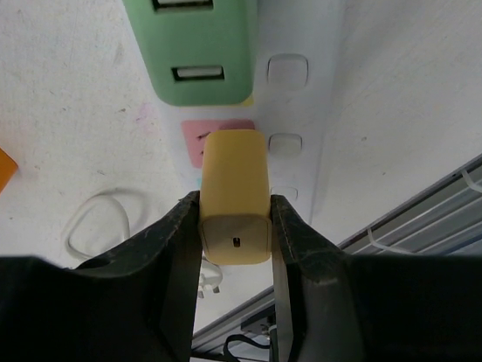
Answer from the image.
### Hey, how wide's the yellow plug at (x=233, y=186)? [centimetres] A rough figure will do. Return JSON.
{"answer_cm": 3}

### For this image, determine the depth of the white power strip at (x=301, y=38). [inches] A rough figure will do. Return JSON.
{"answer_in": 5}

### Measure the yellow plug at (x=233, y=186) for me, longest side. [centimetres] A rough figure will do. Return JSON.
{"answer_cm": 6}

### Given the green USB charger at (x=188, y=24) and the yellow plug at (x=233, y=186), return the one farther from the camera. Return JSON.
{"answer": "yellow plug"}

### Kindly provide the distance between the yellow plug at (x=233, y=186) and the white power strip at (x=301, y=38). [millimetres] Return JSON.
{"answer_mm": 60}

